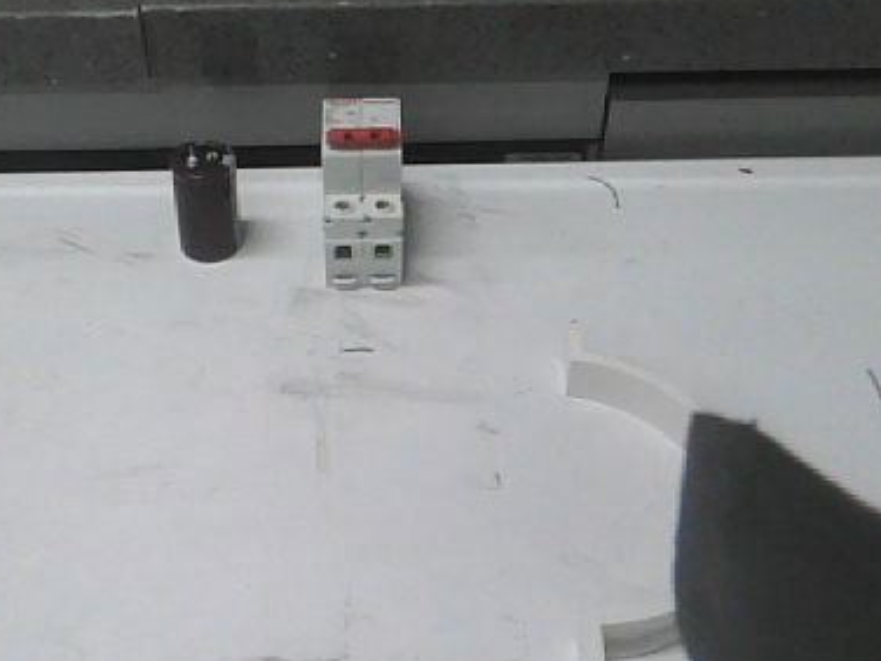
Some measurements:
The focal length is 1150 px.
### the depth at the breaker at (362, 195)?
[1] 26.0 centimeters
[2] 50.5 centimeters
[2]

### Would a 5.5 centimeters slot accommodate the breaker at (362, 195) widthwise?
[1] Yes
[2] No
[1]

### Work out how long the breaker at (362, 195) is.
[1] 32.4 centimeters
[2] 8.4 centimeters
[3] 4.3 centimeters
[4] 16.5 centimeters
[2]

